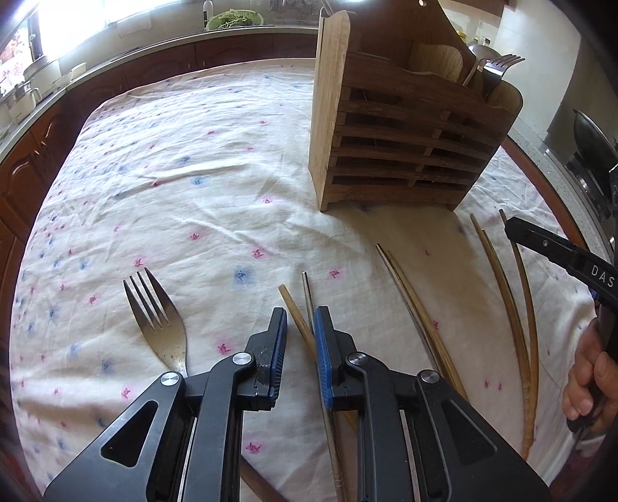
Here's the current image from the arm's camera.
**From the slatted wooden utensil holder at x=406, y=147, how far is pixel x=384, y=173 in meters? Leave out the unit.**
0.024

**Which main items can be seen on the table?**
Forks, chopsticks, a slatted wooden holder, a patterned tablecloth

**Which one is deeper in the image, the fork at x=160, y=324 or the flowered tablecloth at x=186, y=192?**
flowered tablecloth

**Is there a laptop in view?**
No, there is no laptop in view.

**Could you tell me how far apart the fork at x=160, y=324 and the flowered tablecloth at x=186, y=192 really are in meters? Leave out the unit.**
0.105

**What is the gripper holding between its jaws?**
Nothing; its jaws are open

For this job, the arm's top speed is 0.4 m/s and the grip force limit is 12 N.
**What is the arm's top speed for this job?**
0.4 m/s

